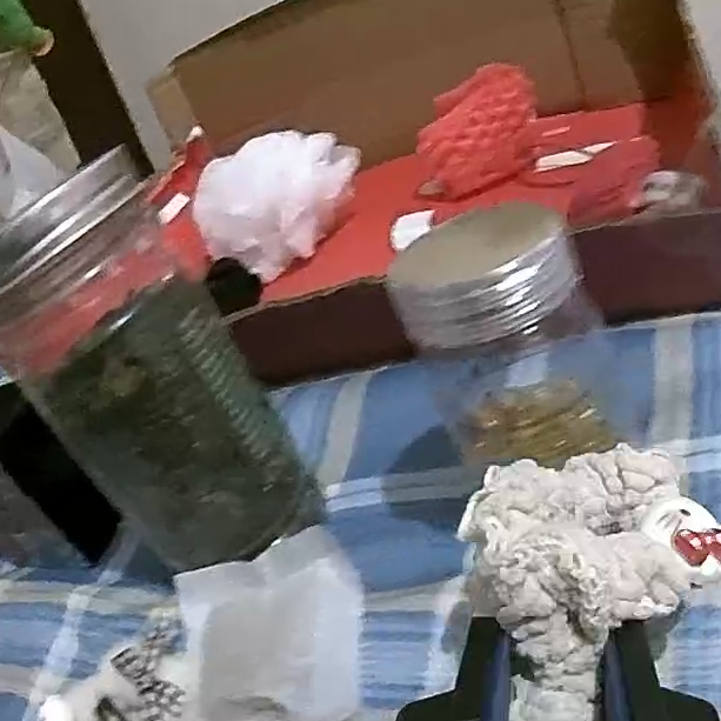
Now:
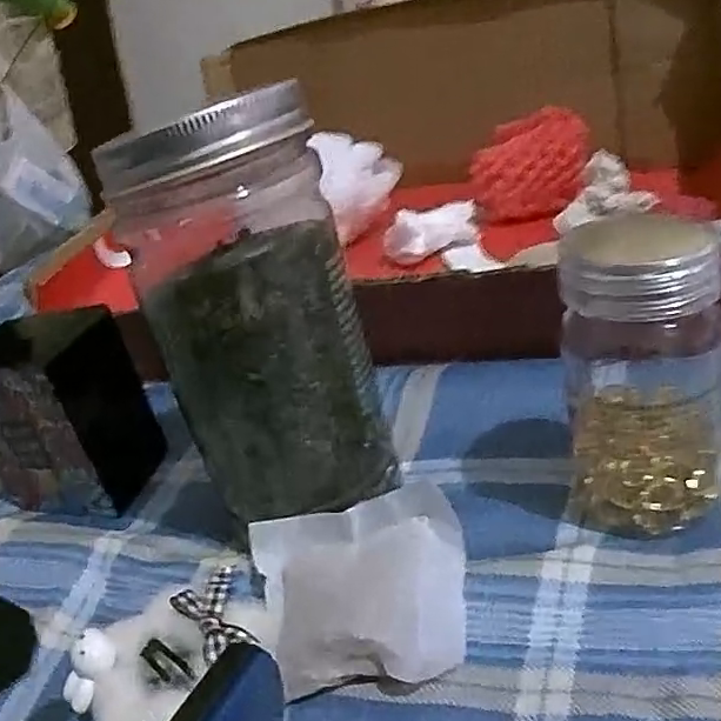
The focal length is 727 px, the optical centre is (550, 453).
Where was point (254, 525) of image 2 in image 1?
[181, 577]
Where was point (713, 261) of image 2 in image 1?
[554, 254]
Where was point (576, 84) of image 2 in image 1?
[521, 31]
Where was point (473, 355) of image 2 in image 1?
[402, 356]
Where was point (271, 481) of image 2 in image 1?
[188, 534]
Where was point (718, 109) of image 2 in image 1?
[674, 35]
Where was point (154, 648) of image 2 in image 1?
[105, 707]
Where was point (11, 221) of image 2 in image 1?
hidden
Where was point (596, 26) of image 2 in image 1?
out of view
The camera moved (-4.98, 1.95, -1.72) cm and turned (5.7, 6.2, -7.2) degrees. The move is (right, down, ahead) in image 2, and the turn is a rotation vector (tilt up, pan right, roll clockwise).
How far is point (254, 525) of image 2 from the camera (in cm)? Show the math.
In image 1: (181, 577)
Lens distortion: too large to triangulate
Estimated depth ≈ 19.0 cm
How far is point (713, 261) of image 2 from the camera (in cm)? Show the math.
In image 1: (554, 254)
Lens distortion: too large to triangulate
Estimated depth ≈ 16.5 cm
